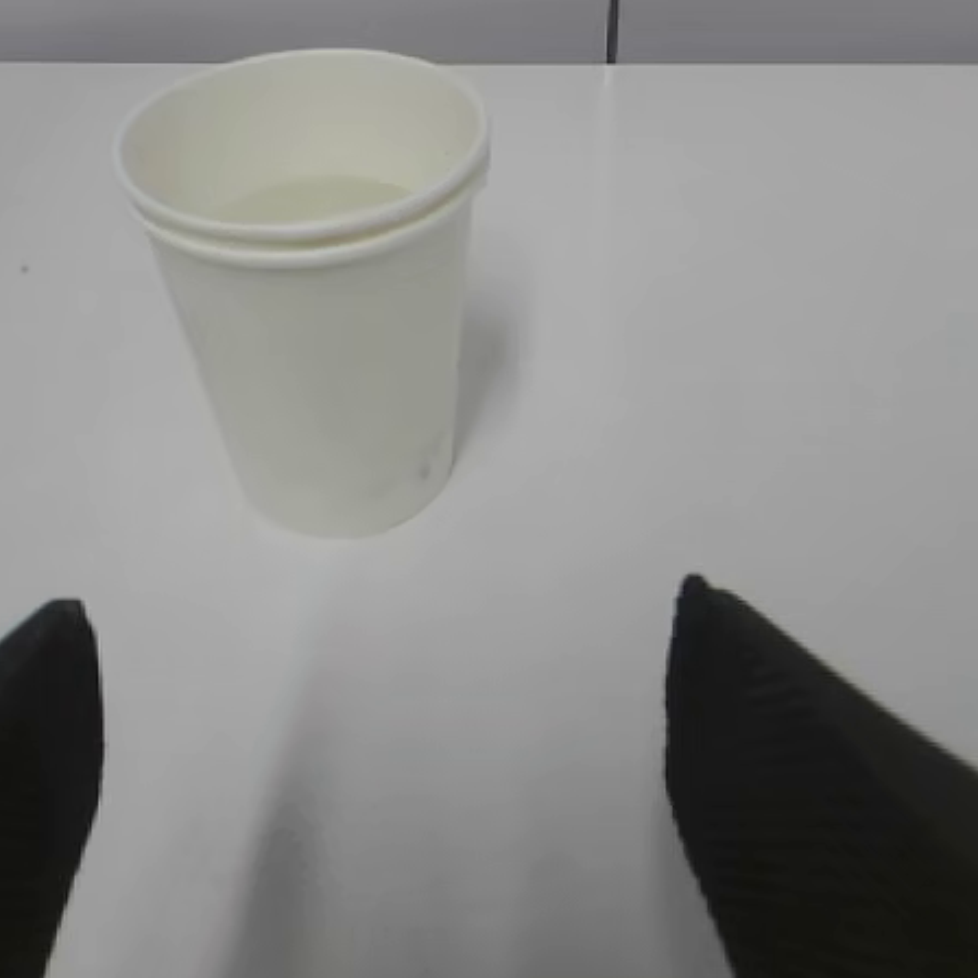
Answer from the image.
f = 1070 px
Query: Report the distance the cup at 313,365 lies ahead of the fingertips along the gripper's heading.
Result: 3.6 inches.
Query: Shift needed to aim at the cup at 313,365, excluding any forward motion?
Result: 0.5 inches to the left; 0.0 inches up.
